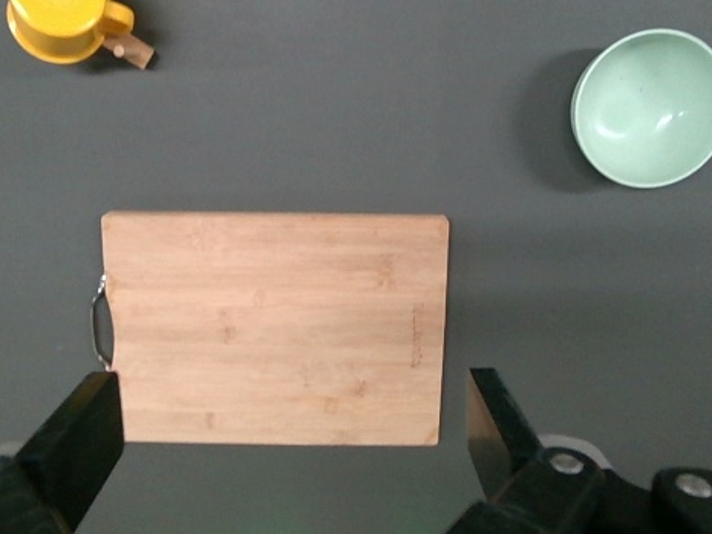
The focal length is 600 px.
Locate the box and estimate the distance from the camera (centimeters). I can't see the box here.
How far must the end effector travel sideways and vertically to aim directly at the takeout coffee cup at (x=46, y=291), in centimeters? I'd need a view that shows the takeout coffee cup, and this one doesn't.
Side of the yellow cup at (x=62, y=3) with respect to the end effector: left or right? Confirmed: left.
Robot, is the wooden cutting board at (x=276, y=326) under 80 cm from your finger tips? yes
